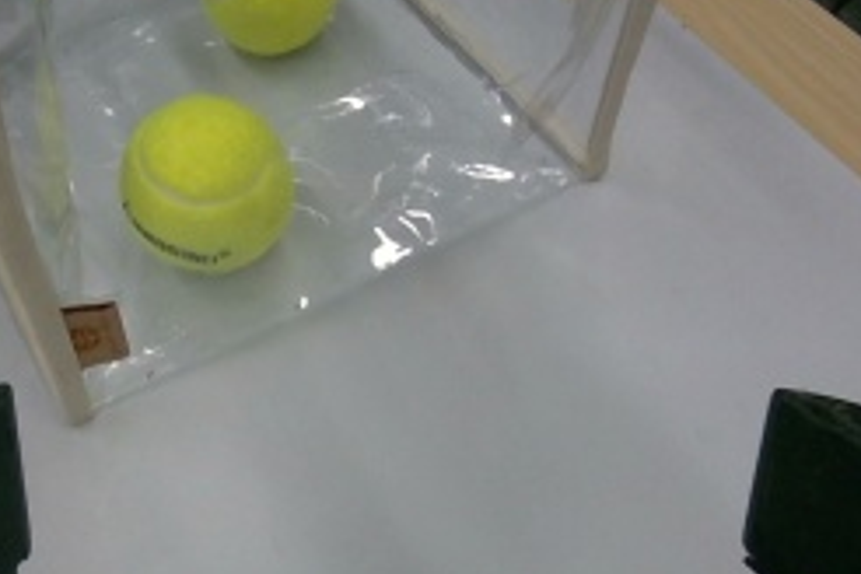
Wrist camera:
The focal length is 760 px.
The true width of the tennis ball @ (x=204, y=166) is 0.063 m.
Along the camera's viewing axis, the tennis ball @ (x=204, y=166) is 0.268 m out.
